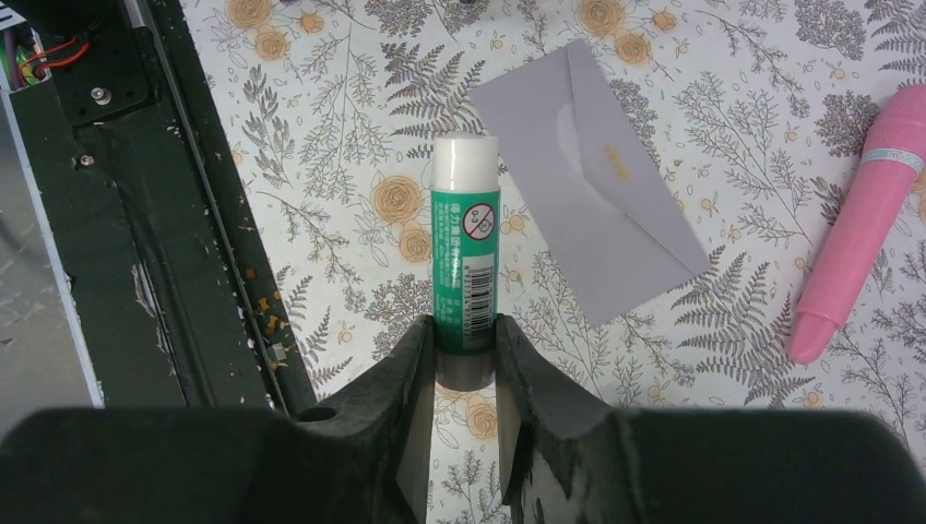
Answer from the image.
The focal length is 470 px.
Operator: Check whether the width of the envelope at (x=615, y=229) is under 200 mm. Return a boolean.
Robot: True
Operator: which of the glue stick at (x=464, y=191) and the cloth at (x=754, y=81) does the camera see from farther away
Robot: The cloth, by depth.
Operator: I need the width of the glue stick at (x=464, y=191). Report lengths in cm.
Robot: Something like 1.8 cm.
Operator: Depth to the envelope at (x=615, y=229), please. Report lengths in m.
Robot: The envelope at (x=615, y=229) sits about 0.380 m away.
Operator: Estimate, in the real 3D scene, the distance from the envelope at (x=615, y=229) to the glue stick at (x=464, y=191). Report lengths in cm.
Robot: They're about 28.4 cm apart.
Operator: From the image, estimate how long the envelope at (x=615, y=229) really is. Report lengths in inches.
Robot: Roughly 8.6 in at its longest.
